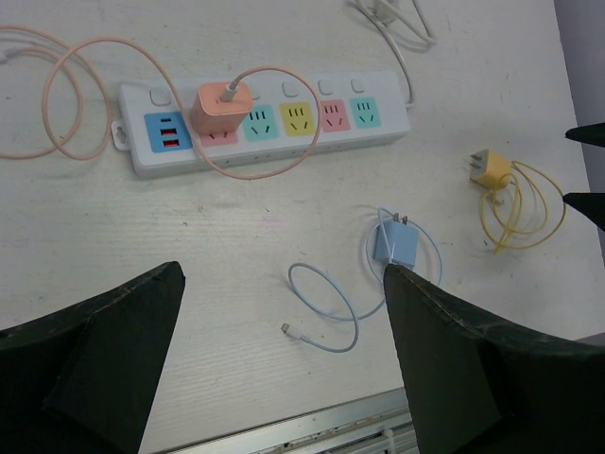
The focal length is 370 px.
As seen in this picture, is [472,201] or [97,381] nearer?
[97,381]

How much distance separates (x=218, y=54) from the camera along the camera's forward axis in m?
0.376

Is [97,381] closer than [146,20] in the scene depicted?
Yes

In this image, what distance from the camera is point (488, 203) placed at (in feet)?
1.668

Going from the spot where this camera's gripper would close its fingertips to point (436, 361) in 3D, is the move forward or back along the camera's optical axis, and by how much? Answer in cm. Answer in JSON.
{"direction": "back", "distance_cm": 5.3}

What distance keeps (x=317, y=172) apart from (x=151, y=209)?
0.572 feet

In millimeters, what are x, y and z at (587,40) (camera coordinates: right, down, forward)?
(516, -336, 650)

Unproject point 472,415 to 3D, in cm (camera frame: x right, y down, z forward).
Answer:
(3.7, 3.9, 7.7)

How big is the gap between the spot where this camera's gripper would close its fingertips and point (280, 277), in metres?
0.222

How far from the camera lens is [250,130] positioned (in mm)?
345

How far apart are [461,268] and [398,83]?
0.241m

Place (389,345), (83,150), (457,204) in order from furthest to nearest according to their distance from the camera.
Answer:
(457,204) → (389,345) → (83,150)

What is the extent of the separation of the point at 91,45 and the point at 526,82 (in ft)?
2.010

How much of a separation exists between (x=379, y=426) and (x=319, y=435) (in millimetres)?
70

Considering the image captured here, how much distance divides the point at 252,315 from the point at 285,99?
0.696ft

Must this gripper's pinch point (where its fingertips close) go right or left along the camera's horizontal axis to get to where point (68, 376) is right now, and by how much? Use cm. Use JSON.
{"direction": "left", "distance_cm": 4.2}

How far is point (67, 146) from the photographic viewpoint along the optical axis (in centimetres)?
30.8

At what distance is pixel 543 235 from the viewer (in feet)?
1.796

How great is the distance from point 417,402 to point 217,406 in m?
0.262

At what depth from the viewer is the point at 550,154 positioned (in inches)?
23.06

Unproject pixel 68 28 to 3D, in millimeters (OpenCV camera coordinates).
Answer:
(-199, -176, 321)

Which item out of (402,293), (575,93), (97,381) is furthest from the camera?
(575,93)

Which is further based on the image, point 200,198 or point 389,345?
point 389,345

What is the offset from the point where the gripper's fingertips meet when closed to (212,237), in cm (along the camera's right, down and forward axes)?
(-7.2, -1.0, 19.7)

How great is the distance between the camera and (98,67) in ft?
1.073

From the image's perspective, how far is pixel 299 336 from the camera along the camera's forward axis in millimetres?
361

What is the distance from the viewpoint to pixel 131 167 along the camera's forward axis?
326mm
